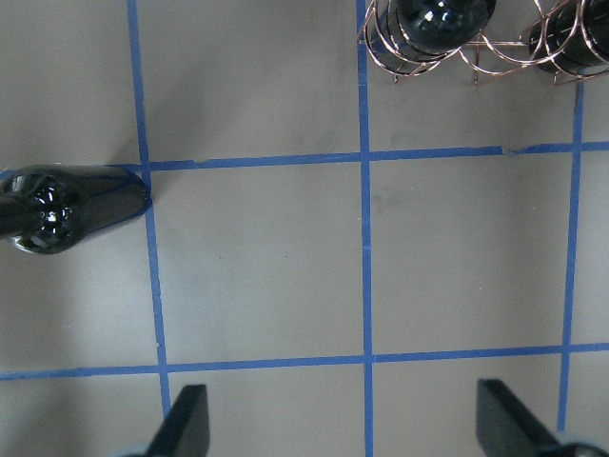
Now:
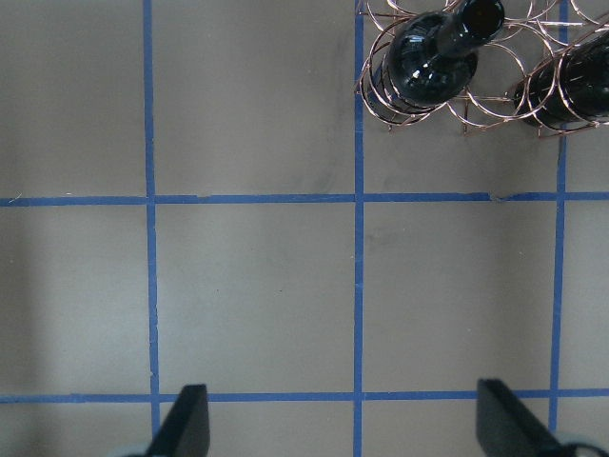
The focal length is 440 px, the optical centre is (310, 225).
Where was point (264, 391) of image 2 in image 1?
[273, 358]
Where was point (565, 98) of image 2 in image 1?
[588, 39]
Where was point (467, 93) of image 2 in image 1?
[482, 37]
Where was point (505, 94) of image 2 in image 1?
[519, 38]
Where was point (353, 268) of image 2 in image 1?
[360, 230]
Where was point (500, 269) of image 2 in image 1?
[512, 226]
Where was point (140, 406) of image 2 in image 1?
[148, 376]
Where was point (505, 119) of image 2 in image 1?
[523, 64]
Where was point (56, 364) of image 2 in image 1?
[60, 339]
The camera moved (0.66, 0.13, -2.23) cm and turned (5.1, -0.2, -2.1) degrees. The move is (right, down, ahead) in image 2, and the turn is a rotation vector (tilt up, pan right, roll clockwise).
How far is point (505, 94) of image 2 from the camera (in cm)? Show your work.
Match in image 1: (519, 38)
Lens distortion: small
Without the rotation = (519, 38) rotated by (-5.1, 0.2, 2.1) degrees = (520, 90)
Shift in x = 520 − 505 = 15 px
Pixels from centre = 520 − 310 = 210 px
Depth = (focal length × move right − pixels from centre × move ahead) / shift = (440 × 0.66 − 210 × (-2.23)) / 15 = (290.4 − (-468.3)) / 15 = 758.7 / 15 = 50.6 cm
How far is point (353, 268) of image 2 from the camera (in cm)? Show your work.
Match in image 1: (360, 230)
Lens distortion: small
Without the rotation = (360, 230) rotated by (-5.1, 0.2, 2.1) degrees = (361, 271)
Shift in x = 361 − 353 = 8 px, too small to triangulate
Depth ≈ 52.1 cm
